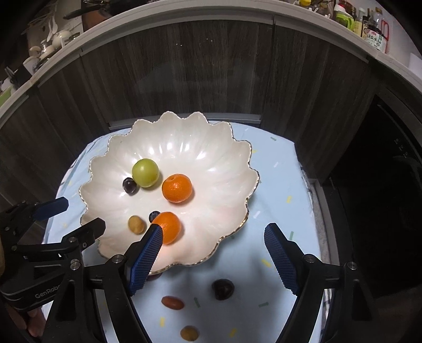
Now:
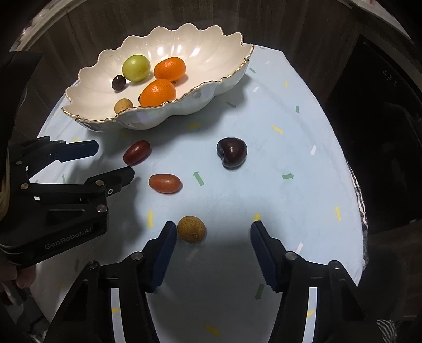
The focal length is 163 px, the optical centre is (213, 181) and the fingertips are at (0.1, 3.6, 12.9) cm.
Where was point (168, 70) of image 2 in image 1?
[176, 193]
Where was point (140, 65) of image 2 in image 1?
[148, 173]
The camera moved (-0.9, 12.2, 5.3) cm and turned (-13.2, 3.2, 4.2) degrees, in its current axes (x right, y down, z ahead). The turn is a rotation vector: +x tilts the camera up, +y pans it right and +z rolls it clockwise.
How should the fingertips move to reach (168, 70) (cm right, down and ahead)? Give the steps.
Same point in image 1: (176, 193)
Lens distortion: too large to triangulate
Depth by eye ≈ 18.2 cm
Right of the camera ≈ -6.2 cm
Down from the camera ≈ -15.5 cm
From the fingertips = (right, down, depth) - fingertips = (-6.2, -15.5, 18.2) - (0.1, 3.6, 12.9) = (-6.3, -19.1, 5.3) cm
Between the fingers? no
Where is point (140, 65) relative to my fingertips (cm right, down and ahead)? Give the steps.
Same point in image 1: (148, 173)
Lens distortion: too large to triangulate
Depth by eye ≈ 18.7 cm
Right of the camera ≈ -11.4 cm
Down from the camera ≈ -18.1 cm
From the fingertips = (right, down, depth) - fingertips = (-11.4, -18.1, 18.7) - (0.1, 3.6, 12.9) = (-11.5, -21.7, 5.8) cm
Between the fingers? no
